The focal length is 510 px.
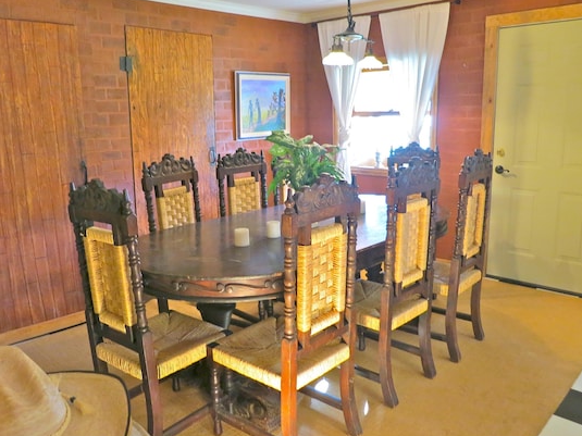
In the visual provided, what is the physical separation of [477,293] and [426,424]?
110 cm

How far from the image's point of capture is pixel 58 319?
3587mm

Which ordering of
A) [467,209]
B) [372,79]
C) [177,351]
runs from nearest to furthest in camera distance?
[177,351] < [467,209] < [372,79]

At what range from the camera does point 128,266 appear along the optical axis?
1.98 metres

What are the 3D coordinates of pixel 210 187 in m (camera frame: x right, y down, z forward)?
(-0.73, -0.28, 4.59)

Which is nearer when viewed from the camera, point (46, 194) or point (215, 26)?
point (46, 194)

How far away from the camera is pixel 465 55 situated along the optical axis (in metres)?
4.28

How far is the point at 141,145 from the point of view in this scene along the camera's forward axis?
4.02 metres

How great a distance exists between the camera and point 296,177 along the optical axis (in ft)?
8.86

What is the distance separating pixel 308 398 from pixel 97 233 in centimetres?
137

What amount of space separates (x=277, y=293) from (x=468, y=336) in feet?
5.81

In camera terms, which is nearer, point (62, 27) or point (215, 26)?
point (62, 27)

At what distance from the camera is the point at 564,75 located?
3827 mm

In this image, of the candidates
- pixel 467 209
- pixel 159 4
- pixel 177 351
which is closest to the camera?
pixel 177 351

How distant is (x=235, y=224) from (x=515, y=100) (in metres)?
2.55

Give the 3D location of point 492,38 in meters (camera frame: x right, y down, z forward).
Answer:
(1.61, -1.44, 4.09)

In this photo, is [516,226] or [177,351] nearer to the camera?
[177,351]

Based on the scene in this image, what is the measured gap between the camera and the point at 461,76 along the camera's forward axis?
4334mm

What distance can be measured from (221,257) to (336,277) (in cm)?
56

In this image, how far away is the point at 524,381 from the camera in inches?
111

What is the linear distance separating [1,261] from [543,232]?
156 inches

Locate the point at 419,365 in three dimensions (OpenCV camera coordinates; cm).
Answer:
(74, 85, 299)

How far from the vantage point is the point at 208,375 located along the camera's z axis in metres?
2.71
